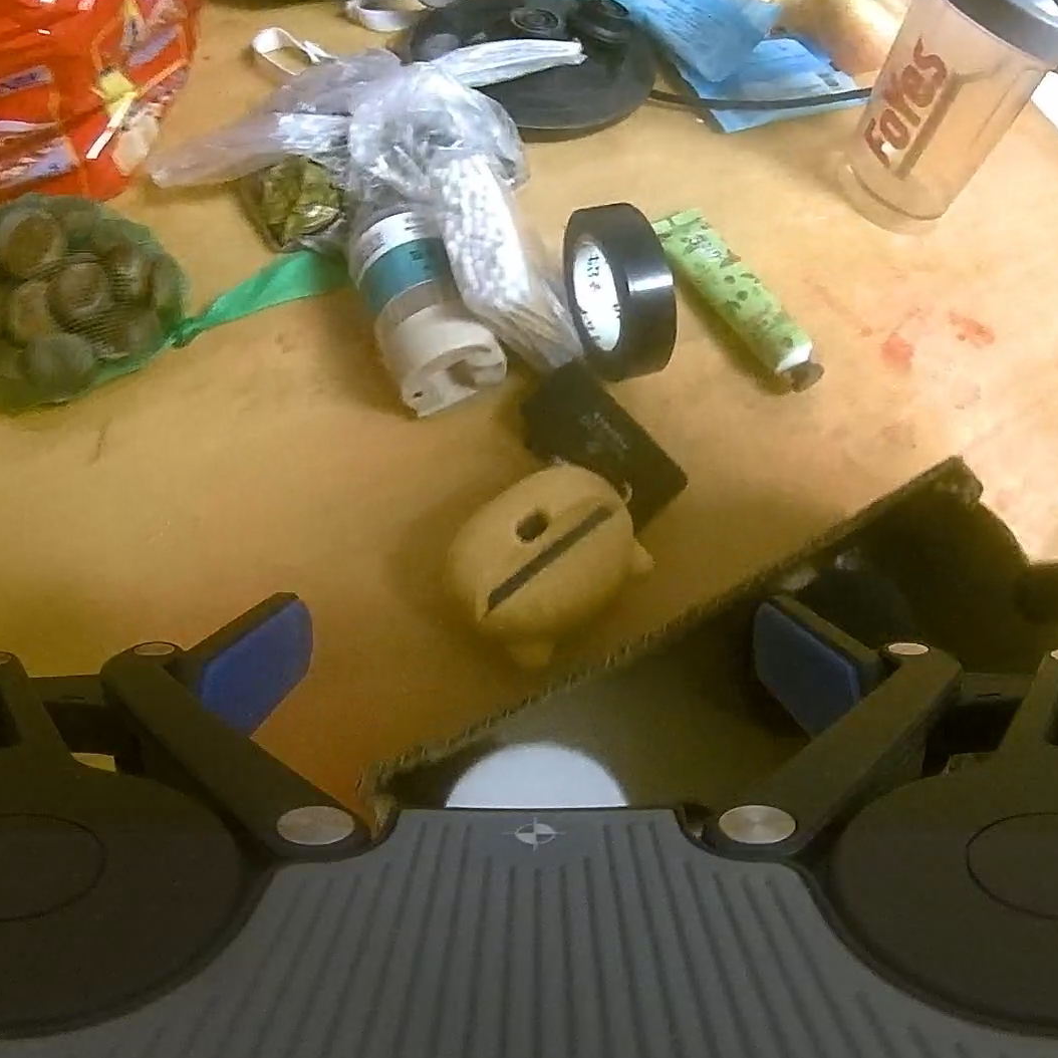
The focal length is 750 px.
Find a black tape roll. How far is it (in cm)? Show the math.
Location: (621, 292)
Opposite edges: (602, 204), (637, 377)
Apparent span = √((637 - 602)² + (377 - 204)²) = 177 px
True span ≈ 6.9 cm
Depth = focal length · true span / apparent span = 750 · 6.9 / 177 = 29.2 cm
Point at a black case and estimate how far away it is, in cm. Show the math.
Location: (601, 438)
Opposite edges: (537, 385), (657, 513)
Apparent span = √((657 - 537)² + (513 - 385)²) = 175 px
True span ≈ 7.0 cm
Depth = focal length · true span / apparent span = 750 · 7.0 / 175 = 30.0 cm
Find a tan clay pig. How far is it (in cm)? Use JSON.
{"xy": [541, 558], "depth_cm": 24.5}
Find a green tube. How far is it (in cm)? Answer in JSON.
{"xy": [742, 302], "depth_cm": 33.0}
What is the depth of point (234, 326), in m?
0.318
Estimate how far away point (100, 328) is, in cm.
28.1
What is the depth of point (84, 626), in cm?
25.2
